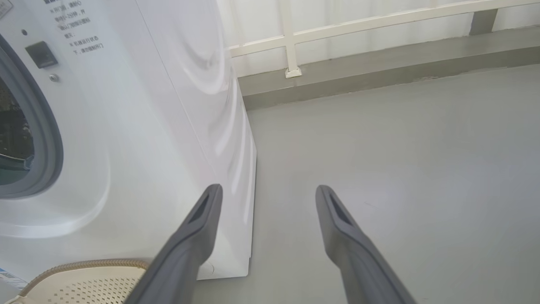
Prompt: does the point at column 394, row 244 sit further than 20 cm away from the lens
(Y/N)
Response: Y

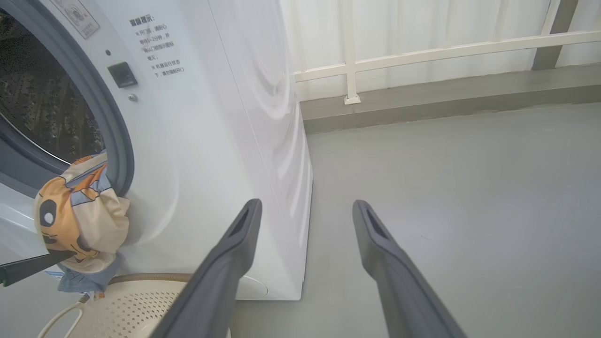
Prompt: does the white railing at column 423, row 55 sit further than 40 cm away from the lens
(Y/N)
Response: Y

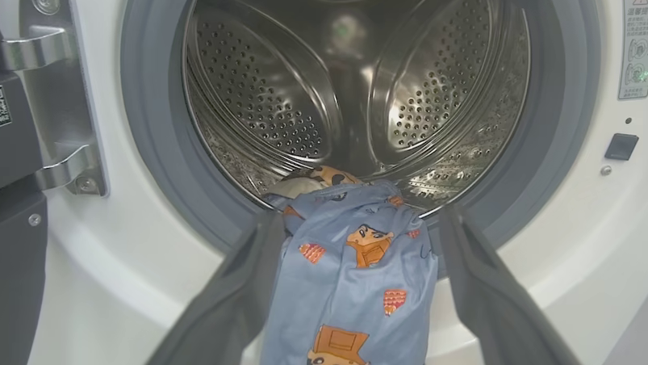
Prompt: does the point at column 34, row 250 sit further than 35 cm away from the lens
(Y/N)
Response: N

